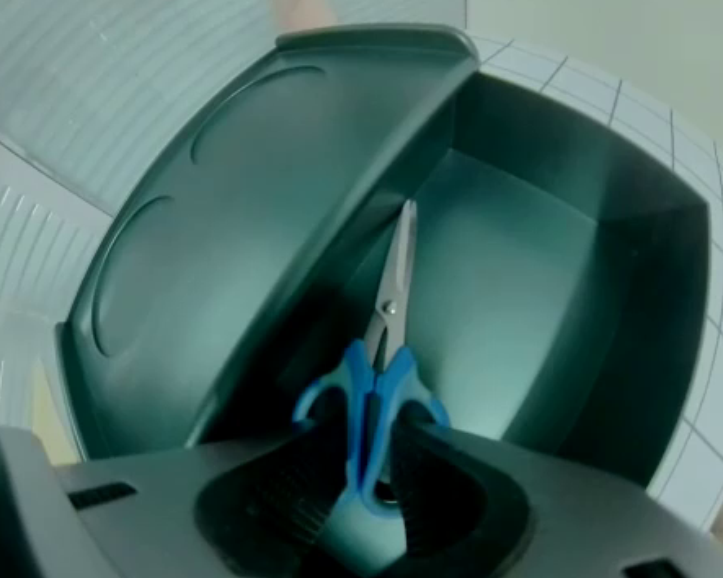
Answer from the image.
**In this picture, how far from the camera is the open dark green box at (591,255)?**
about 10.7 cm

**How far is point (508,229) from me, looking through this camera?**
about 12.3 cm

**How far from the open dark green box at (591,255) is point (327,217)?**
about 14.3 cm

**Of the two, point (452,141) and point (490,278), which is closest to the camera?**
point (490,278)

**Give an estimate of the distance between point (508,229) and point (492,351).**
about 6.8 cm

